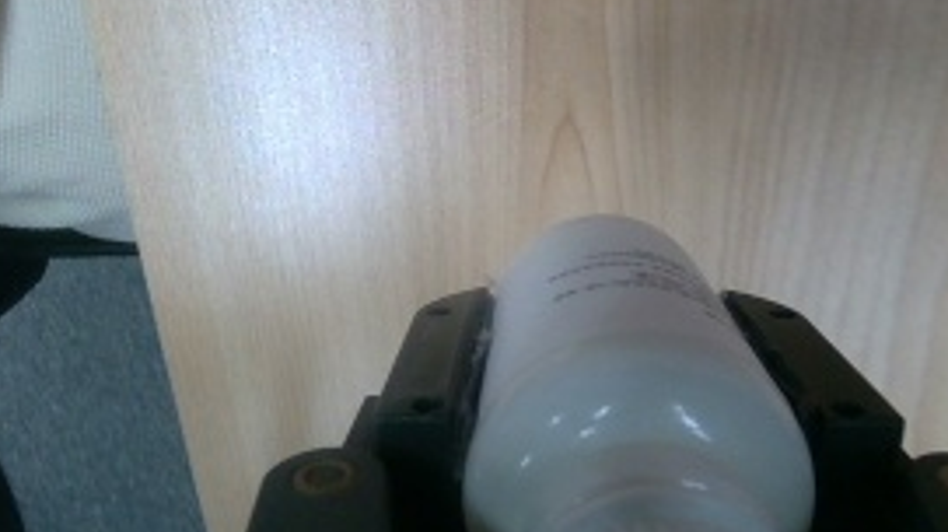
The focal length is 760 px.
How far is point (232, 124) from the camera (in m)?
0.21
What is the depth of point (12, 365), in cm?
91.9
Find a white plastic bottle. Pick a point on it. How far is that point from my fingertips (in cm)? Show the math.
Where the fingertips would meet: at (587, 365), depth ≈ 11.2 cm
White plastic bottle: at (638, 463), depth ≈ 6.7 cm
Forward = object depth - fingertip depth = 6.7 - 11.2 = -4.5 cm
Right of the fingertips ≈ 0.1 cm
Down from the fingertips ≈ 0.6 cm
Total distance = √(forward² + right² + down²) = √((-4.5)² + 0.1² + 0.6²) = 4.5 cm
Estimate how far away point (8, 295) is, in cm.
45.0
